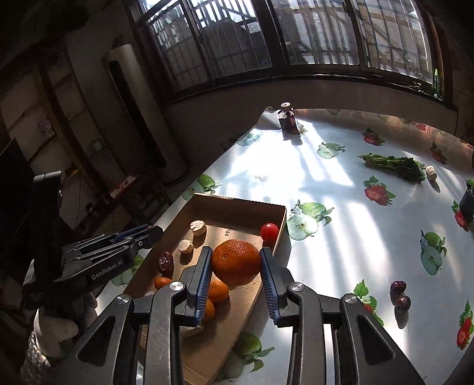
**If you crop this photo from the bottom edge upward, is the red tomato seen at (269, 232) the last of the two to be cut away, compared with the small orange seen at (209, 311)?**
yes

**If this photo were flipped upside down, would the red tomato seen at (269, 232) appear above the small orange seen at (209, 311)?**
no

